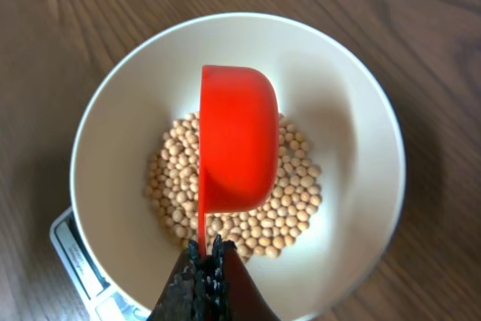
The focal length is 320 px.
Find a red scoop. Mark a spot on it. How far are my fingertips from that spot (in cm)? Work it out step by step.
Where the fingertips would meet: pixel (198, 276), depth ≈ 9.5 cm
Red scoop: pixel (237, 132), depth ≈ 10.5 cm
Ahead = object depth - fingertip depth = 10.5 - 9.5 = 1.0 cm
Right of the fingertips ≈ 1.3 cm
Down from the fingertips ≈ -4.4 cm
Total distance = √(ahead² + right² + down²) = √(1.0² + 1.3² + (-4.4)²) = 4.7 cm
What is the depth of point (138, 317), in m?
0.227
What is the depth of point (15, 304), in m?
0.266
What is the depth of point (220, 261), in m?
0.079
